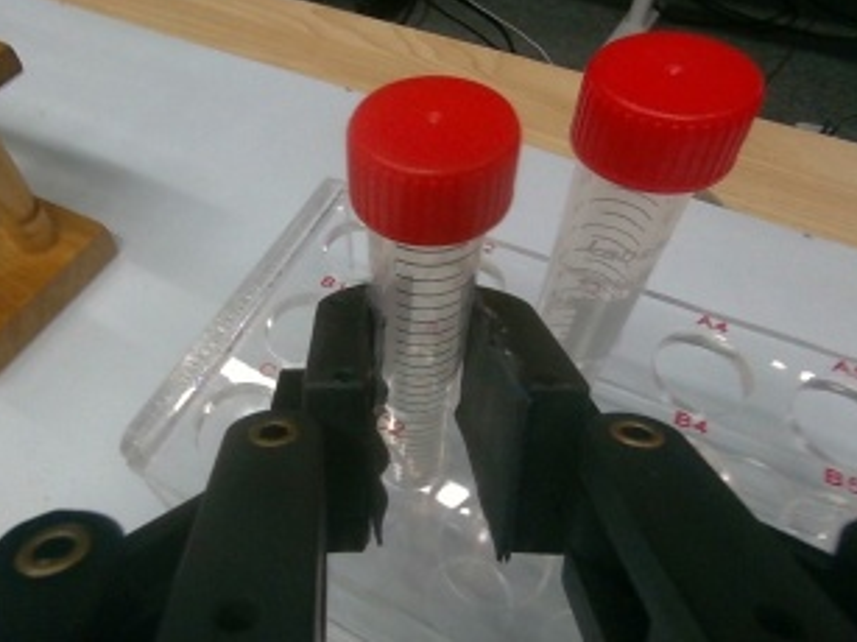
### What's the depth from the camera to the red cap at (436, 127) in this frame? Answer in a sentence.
The red cap at (436, 127) has a depth from the camera of 58 millimetres.

